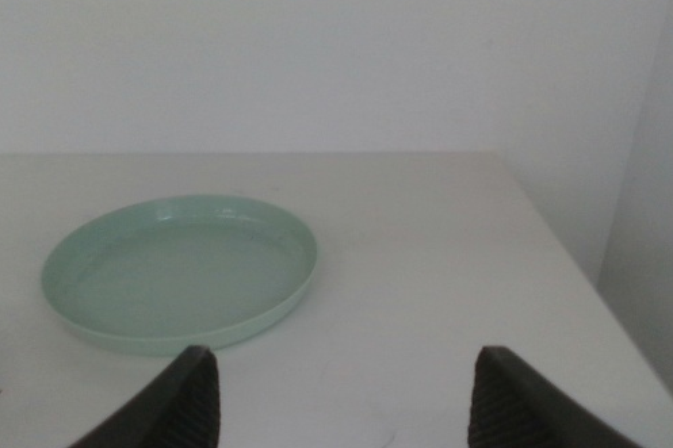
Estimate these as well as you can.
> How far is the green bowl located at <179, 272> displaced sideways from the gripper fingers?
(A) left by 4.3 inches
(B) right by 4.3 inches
(A)
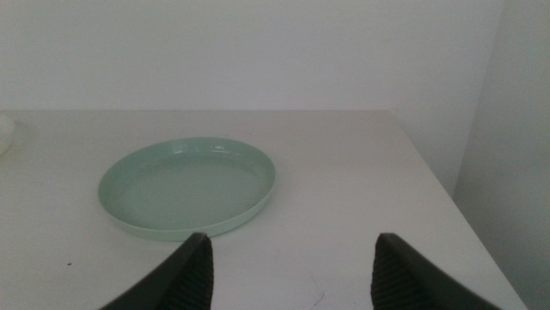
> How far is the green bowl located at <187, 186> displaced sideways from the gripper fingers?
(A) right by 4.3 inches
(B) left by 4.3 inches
(B)
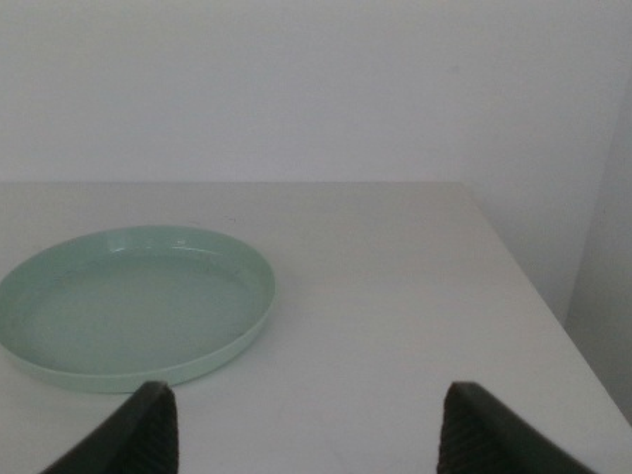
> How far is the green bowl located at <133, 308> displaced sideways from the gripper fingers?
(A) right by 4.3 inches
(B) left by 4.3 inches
(B)
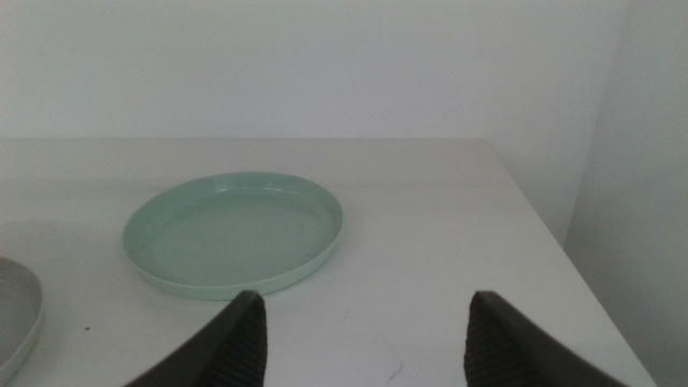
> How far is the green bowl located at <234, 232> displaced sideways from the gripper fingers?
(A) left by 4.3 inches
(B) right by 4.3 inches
(A)
